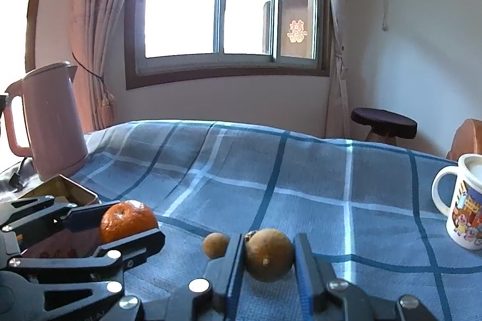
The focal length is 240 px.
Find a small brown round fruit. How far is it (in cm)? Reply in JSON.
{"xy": [269, 255], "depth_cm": 10.6}
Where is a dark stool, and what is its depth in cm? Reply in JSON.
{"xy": [383, 122], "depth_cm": 172.6}
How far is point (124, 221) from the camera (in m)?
0.140
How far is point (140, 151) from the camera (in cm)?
38.8
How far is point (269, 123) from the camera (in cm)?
183.8
